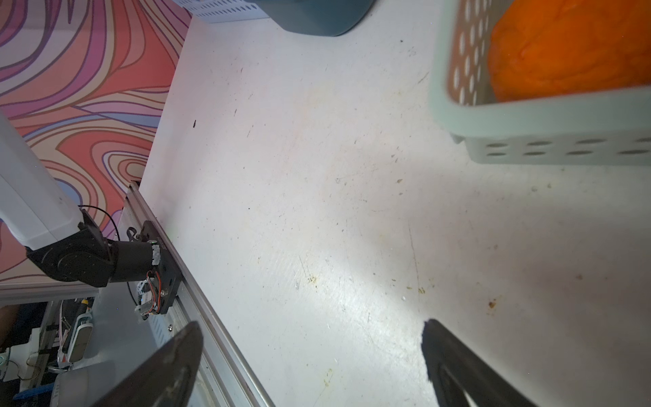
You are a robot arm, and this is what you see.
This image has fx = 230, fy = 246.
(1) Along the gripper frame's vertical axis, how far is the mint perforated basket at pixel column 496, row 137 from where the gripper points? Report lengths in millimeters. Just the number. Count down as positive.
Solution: -72
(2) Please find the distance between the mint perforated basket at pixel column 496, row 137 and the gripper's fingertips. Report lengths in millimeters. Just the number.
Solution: 96
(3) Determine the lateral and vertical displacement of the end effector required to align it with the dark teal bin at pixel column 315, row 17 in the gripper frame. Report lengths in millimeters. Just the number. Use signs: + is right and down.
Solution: -1, -137
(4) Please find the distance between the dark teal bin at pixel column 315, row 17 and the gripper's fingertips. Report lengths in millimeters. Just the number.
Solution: 241
